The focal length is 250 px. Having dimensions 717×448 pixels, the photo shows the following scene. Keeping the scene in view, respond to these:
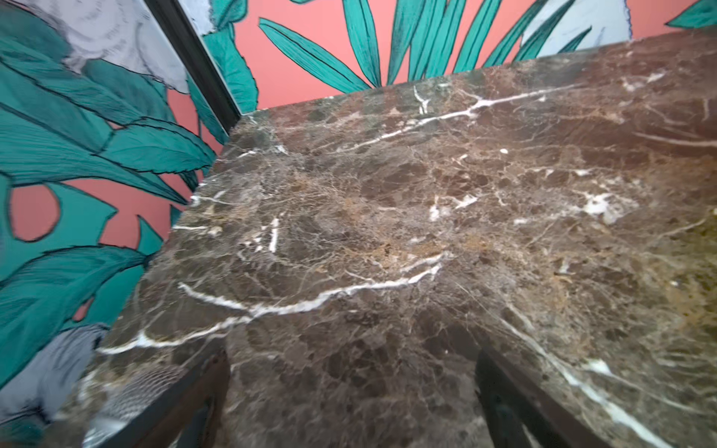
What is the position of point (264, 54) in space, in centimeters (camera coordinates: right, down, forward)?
(-13.8, -23.9, 39.6)

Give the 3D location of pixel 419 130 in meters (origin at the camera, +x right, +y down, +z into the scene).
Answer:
(0.078, -0.094, 0.293)

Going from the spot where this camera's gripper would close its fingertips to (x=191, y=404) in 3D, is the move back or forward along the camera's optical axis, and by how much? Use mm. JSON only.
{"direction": "back", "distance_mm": 22}

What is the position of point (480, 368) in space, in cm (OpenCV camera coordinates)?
(4.8, 5.3, 9.5)

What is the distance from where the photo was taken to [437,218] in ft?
0.700

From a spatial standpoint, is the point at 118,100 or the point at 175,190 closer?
the point at 118,100

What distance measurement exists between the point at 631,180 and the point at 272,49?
449 millimetres

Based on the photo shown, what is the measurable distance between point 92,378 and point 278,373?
15.2cm

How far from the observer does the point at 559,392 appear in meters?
0.131

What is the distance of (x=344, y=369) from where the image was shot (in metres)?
0.159

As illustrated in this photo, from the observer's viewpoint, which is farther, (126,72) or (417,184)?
(126,72)

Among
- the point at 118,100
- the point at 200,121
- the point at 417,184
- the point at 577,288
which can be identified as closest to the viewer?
the point at 577,288

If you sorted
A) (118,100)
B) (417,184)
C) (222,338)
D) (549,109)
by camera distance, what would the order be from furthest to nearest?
1. (118,100)
2. (549,109)
3. (417,184)
4. (222,338)

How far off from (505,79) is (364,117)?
18.2 centimetres

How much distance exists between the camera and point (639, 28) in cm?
33.5

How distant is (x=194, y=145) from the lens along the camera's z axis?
401 mm

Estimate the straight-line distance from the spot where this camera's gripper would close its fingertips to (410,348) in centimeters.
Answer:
7.9

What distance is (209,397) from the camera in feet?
0.266

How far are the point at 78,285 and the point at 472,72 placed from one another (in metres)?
0.509

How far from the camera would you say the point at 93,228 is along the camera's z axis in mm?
262

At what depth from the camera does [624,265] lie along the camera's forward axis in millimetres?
160

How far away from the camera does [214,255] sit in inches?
9.56

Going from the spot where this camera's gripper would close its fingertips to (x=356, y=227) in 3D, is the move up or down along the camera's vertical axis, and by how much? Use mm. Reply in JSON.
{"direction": "up", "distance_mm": 42}

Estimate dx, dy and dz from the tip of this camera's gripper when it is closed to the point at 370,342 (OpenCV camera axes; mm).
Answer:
(12, 26, 71)

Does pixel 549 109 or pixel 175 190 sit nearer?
pixel 549 109

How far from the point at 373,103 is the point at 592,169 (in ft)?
0.822

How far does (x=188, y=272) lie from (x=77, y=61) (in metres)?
0.241
